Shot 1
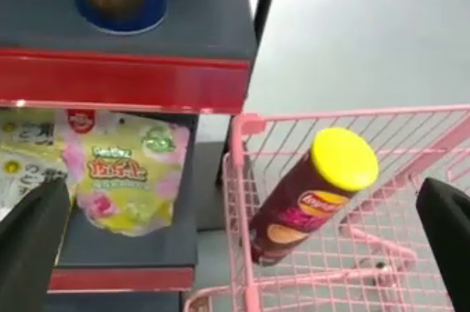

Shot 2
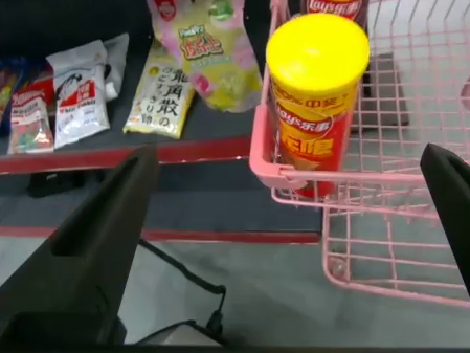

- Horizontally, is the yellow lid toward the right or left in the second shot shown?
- right
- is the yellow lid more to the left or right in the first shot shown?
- right
